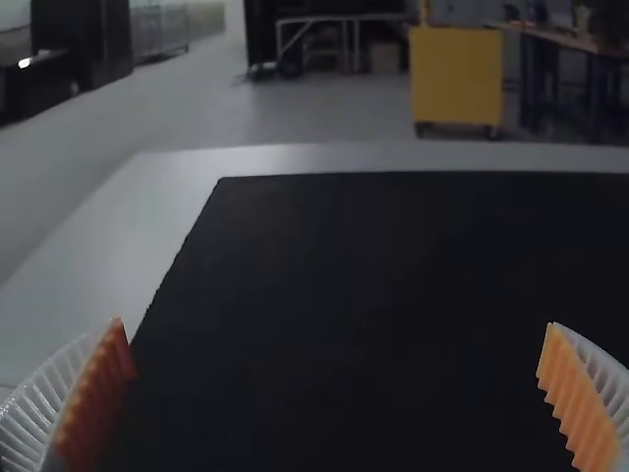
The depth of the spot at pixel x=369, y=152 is 42.5 inches.
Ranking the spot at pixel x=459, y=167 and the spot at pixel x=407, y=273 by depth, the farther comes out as the spot at pixel x=459, y=167.
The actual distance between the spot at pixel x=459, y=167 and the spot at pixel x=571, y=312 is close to 19.6 inches.
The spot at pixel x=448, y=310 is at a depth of 21.3 inches.
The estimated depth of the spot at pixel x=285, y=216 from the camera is 30.7 inches.
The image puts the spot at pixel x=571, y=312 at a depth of 20.7 inches.
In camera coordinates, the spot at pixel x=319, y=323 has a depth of 20.9 inches.
